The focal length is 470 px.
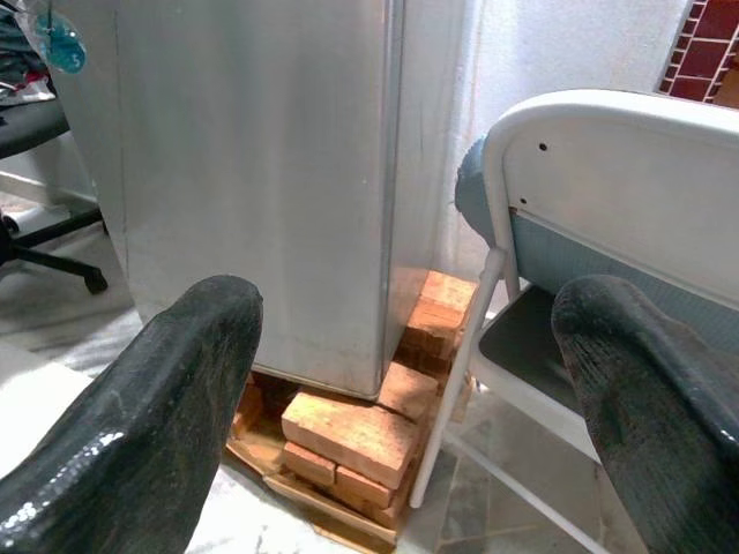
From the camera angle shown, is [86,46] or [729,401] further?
[86,46]

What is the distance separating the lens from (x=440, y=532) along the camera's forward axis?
0.77m

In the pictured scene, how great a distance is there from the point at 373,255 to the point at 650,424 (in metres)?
0.49

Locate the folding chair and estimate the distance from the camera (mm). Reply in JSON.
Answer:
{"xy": [624, 221], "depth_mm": 397}

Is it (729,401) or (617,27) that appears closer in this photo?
(729,401)

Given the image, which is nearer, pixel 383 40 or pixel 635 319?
pixel 635 319

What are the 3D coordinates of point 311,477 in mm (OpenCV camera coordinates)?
(-96, 344, 771)

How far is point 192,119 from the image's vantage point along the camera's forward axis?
0.53m

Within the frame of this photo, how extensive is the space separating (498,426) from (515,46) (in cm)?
69.6

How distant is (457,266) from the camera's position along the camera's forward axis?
1.03m

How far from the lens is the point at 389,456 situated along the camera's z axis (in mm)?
677

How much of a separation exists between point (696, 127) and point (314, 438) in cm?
62.1

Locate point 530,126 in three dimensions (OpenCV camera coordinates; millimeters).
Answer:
(134, -119, 386)

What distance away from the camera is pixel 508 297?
0.63 meters

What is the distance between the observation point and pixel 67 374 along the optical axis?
1.02m

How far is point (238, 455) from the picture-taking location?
2.696 ft

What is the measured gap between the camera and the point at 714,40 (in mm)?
625

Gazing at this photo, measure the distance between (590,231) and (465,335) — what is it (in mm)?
238
